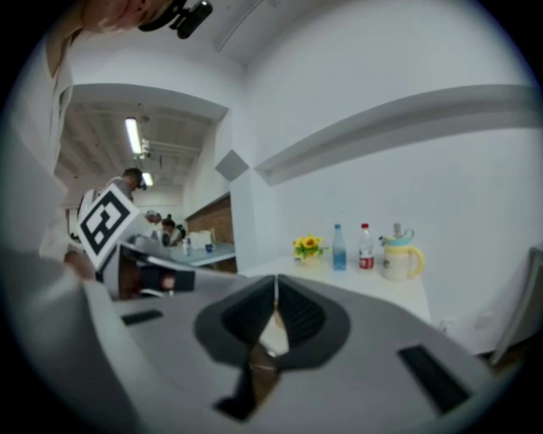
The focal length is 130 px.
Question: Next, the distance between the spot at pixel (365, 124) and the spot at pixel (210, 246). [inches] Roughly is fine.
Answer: 63 inches

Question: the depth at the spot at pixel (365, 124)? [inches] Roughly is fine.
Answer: 20 inches

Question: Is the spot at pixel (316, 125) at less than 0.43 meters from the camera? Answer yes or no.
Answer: no

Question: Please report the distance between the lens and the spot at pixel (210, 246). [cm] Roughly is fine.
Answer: 126 centimeters

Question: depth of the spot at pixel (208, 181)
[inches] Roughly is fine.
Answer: 80 inches

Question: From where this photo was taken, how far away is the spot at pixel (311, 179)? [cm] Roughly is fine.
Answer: 80 centimeters

